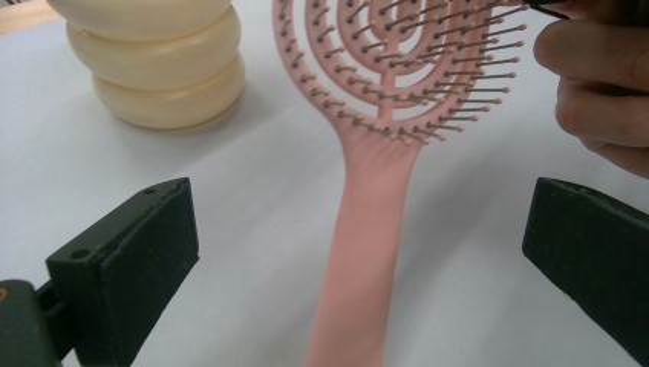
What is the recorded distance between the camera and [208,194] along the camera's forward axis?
8.06 inches

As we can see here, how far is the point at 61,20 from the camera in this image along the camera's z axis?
0.306 metres

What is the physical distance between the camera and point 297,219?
200 mm

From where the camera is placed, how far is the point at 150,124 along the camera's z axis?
0.222 m

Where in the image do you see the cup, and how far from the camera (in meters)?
(152, 69), 0.192 meters

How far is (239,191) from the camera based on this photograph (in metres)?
0.208

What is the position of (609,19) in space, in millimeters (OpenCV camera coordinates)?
(107, -62, 124)

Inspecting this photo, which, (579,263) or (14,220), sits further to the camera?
(14,220)

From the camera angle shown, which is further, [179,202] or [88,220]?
[88,220]

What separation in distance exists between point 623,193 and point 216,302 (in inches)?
11.04

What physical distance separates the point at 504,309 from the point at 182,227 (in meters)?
0.172

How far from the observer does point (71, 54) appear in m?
0.276

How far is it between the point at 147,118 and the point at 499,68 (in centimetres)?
31.5

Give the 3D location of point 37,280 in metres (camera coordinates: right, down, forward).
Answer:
(-0.143, 0.048, 0.164)

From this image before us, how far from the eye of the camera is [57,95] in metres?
0.245

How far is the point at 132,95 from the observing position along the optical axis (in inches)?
8.18

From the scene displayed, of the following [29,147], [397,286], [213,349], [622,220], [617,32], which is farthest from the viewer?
[29,147]

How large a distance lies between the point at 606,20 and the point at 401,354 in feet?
0.536
